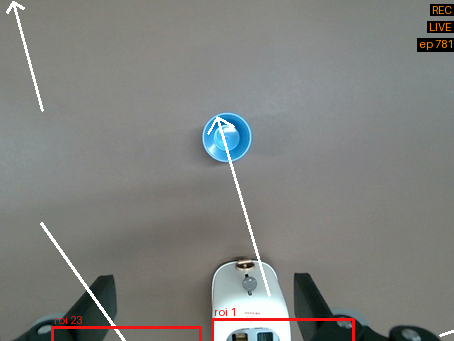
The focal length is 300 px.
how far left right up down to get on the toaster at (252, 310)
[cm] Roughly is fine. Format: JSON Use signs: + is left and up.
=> {"left_cm": -6, "up_cm": -20}
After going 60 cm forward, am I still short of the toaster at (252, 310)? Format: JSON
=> {"answer": false}
